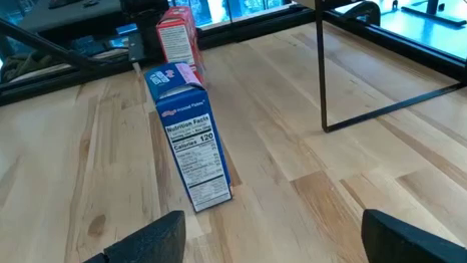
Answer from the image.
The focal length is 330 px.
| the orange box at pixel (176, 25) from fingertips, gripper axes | 0.11 metres left; 0.08 metres up; 0.38 metres forward |
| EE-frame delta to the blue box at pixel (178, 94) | 0.06 metres left; 0.02 metres up; 0.16 metres forward |
